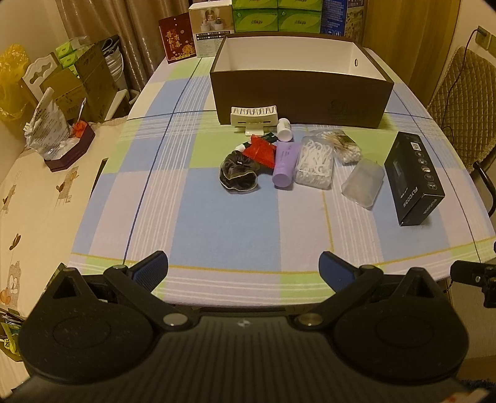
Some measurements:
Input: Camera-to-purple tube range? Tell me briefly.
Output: It's about 36.5cm away.
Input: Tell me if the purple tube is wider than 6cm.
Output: no
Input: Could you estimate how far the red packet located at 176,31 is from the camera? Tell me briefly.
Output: 56.1cm.
